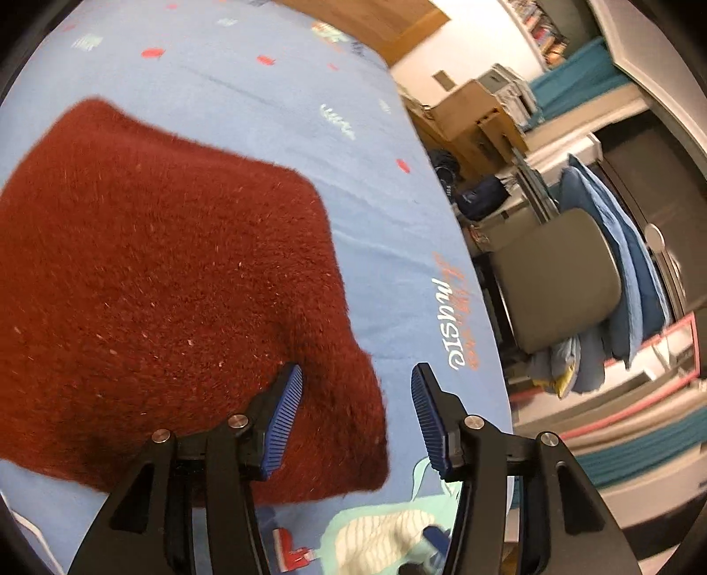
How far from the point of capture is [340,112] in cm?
50.6

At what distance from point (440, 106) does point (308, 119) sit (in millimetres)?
1548

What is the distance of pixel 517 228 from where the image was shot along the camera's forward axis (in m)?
1.504

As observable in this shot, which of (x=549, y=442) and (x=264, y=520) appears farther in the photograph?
(x=264, y=520)

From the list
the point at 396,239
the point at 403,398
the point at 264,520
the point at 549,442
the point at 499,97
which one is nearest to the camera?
the point at 549,442

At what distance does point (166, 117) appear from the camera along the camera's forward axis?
0.732 feet

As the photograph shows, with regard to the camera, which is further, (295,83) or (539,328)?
(539,328)

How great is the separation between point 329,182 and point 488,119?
139.1cm

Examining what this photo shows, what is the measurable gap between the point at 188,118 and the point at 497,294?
1.031 metres

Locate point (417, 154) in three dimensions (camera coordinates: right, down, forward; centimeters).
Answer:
(18.3, -42.4, 71.2)

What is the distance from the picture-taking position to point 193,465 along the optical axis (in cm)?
6.1

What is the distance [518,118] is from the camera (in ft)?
4.074

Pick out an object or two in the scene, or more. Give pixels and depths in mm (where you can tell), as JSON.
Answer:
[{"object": "dark red fuzzy knit garment", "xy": [168, 288]}, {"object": "grey chair", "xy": [553, 283], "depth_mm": 757}, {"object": "blue dinosaur bedspread", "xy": [274, 120], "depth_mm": 353}]

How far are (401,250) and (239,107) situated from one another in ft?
1.147

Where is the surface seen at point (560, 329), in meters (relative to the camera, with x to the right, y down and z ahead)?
(0.694, 0.107, 0.725)

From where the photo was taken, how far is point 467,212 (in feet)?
5.139

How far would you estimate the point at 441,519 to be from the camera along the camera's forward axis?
0.907ft

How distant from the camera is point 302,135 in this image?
38.1 centimetres
